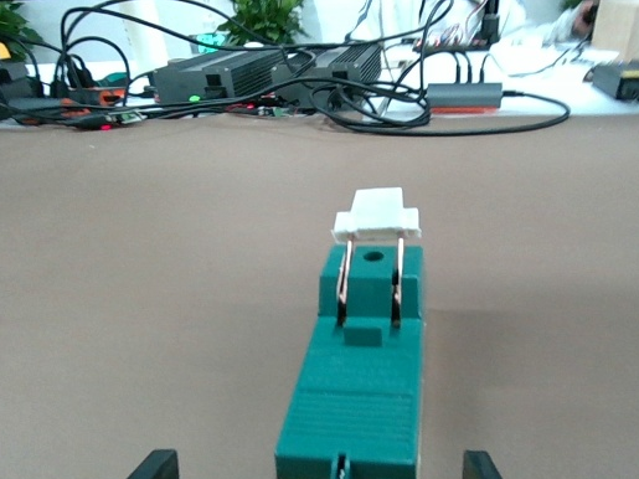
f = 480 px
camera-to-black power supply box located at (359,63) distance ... 62.2 centimeters.
